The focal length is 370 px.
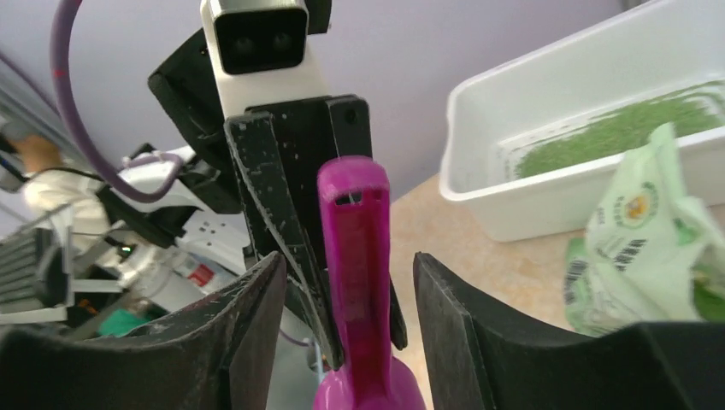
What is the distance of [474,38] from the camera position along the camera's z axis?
71.5cm

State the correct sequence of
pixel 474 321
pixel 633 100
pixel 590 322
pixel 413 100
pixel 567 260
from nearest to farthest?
pixel 474 321 < pixel 590 322 < pixel 567 260 < pixel 633 100 < pixel 413 100

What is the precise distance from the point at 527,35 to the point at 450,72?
0.547 ft

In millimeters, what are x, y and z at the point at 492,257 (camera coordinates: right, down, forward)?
(206, 80, 588)

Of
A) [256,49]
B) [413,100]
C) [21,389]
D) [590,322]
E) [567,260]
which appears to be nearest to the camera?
[21,389]

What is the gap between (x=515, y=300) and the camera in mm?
519

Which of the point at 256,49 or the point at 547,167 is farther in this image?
the point at 547,167

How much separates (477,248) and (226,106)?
1.686ft

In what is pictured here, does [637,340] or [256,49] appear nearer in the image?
[637,340]

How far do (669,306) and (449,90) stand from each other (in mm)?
604

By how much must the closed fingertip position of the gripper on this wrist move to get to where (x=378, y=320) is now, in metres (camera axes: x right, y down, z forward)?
(0.010, 0.025, 0.000)

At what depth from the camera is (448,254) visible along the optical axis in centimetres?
64.3

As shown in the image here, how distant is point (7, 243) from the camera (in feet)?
2.374

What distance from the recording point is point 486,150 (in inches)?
28.20

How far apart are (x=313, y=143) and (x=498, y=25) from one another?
2.193ft

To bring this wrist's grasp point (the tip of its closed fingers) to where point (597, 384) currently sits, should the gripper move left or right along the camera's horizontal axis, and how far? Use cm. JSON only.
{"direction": "right", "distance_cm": 3.2}

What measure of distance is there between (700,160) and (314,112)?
0.434 m

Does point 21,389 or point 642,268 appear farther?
point 642,268

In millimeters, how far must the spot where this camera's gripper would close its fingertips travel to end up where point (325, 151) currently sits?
72

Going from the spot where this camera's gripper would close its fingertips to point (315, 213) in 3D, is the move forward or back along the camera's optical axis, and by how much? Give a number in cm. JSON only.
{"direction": "forward", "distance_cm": 5.6}

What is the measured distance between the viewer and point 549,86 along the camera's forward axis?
64.8 centimetres

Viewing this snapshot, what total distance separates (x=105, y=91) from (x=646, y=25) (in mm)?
901

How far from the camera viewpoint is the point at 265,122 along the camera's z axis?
0.173 m

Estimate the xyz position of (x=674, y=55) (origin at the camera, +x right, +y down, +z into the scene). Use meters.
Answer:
(0.482, -0.235, 0.566)

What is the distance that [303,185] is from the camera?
20.0 cm

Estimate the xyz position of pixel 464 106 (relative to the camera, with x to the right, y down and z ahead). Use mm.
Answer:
(189, -188, 684)

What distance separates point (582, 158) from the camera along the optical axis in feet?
1.977
